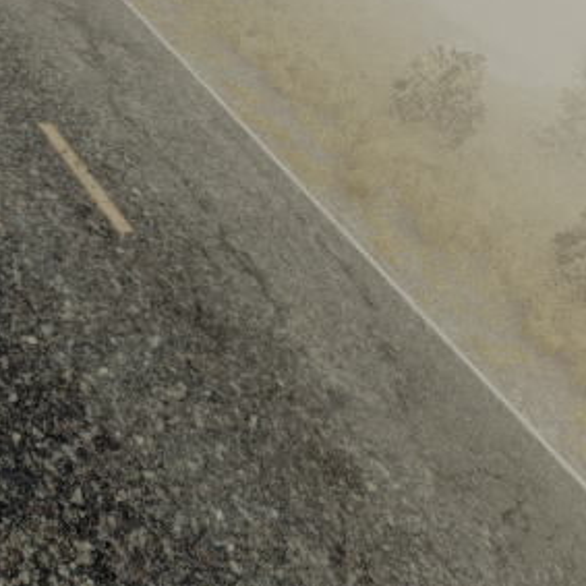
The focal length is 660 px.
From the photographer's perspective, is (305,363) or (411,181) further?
(411,181)

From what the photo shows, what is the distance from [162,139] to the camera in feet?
27.2

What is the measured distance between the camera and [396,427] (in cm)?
652

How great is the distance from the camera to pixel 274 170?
9492mm

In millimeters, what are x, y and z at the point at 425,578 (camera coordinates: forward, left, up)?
(5309, -1042, -2235)

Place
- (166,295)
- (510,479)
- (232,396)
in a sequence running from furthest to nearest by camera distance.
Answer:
1. (510,479)
2. (166,295)
3. (232,396)

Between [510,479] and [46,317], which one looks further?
[510,479]

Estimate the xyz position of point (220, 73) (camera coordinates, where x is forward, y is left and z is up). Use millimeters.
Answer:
(11680, 1294, 3943)

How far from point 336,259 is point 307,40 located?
940cm

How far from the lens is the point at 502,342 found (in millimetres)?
9666

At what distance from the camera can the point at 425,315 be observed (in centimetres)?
872

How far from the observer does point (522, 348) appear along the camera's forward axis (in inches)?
388

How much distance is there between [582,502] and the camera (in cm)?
742

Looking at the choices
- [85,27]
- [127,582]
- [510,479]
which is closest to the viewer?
[127,582]

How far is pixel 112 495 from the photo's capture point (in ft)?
14.6

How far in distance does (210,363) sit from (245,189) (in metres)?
3.36

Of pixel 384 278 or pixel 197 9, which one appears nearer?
pixel 384 278

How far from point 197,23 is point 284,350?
871 centimetres

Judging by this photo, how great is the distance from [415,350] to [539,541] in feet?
7.82

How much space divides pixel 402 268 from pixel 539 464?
3.42 meters

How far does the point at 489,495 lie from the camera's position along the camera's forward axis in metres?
6.53

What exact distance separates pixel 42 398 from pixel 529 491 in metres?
4.96

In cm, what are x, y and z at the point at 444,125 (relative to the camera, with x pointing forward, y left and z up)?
(1520, -349, 391)
